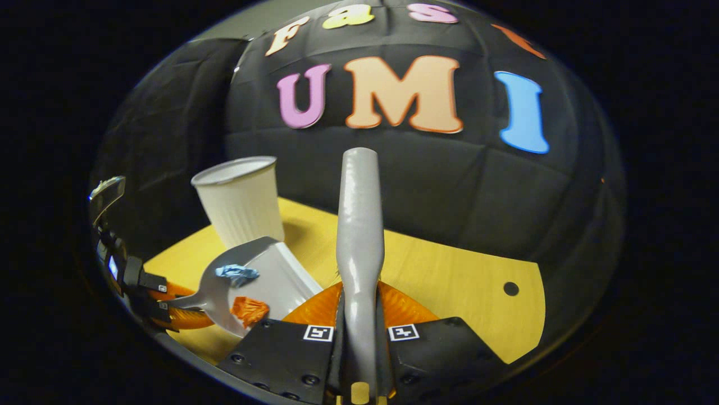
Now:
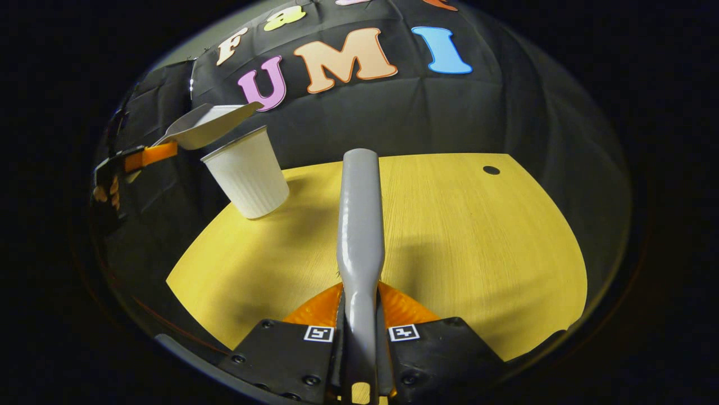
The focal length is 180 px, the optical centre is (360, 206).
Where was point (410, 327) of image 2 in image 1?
on the gripper
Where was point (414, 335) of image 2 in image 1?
on the gripper
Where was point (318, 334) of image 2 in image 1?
on the gripper
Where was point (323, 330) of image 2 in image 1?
on the gripper
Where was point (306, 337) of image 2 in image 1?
on the gripper
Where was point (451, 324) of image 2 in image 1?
on the gripper
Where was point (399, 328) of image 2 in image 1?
on the gripper
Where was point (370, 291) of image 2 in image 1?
on the gripper
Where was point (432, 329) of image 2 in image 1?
on the gripper
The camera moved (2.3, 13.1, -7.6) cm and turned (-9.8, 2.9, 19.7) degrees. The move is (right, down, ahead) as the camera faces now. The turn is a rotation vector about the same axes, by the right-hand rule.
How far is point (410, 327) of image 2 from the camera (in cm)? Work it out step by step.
Same point in image 1: it moves with the camera, so can't triangulate
Estimated depth ≈ 6.5 cm
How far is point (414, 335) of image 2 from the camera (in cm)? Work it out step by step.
Same point in image 1: it moves with the camera, so can't triangulate
Estimated depth ≈ 5.8 cm
